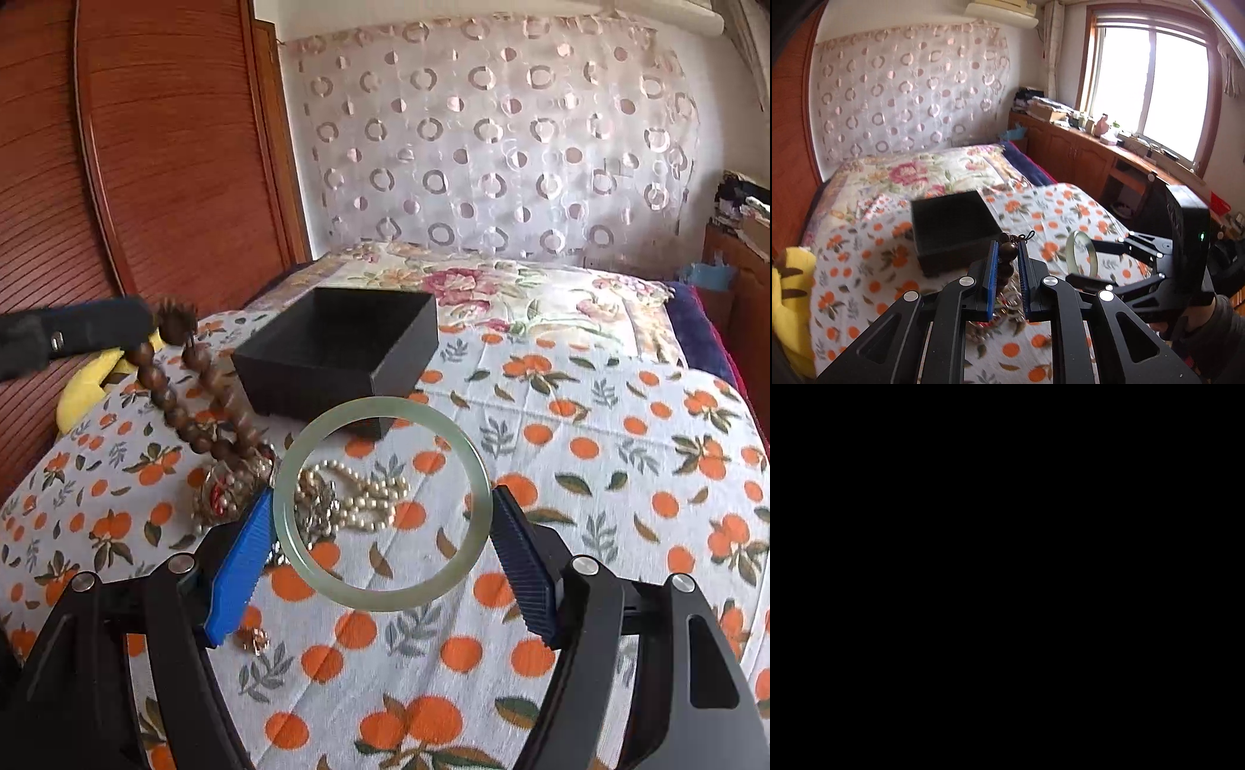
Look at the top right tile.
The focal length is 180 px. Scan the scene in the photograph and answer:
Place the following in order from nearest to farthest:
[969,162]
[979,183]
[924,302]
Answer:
[924,302] < [979,183] < [969,162]

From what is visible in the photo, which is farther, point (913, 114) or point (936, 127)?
point (936, 127)

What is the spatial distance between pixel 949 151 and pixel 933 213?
3.641ft

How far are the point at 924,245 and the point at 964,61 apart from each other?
206.9 cm

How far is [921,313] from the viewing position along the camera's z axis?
0.058 meters

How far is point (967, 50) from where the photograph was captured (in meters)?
1.447

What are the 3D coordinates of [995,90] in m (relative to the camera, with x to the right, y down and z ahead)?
(-0.156, -1.328, 1.892)

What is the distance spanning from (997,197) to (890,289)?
11.86 inches

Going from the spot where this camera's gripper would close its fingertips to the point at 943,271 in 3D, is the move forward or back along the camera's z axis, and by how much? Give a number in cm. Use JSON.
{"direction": "forward", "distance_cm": 11.5}

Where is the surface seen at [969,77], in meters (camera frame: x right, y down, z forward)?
(-0.436, -1.390, 1.657)

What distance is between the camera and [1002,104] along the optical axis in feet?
6.763

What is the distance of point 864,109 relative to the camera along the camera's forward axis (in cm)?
126.5

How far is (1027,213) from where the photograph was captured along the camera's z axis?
0.392 metres

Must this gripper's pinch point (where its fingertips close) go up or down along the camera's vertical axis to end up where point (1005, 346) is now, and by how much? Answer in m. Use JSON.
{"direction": "down", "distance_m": 0.145}

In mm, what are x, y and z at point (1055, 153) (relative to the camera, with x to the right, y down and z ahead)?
(459, -466, 1695)

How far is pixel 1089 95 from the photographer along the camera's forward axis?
165.0 centimetres

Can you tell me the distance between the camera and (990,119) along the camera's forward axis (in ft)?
6.791

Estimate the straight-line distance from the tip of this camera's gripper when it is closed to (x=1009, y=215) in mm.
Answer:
248

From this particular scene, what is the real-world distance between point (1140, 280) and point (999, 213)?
327mm

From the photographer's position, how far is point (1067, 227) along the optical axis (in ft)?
1.207

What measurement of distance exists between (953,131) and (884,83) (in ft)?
3.347

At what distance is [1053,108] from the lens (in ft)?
5.218

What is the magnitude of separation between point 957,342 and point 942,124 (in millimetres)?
2163

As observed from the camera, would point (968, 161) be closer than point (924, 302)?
No

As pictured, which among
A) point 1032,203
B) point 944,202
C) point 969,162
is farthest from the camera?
point 969,162

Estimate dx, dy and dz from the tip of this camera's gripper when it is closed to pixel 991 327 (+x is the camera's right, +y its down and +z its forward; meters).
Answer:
(-0.021, 0.128, 0.061)

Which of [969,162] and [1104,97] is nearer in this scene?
[969,162]
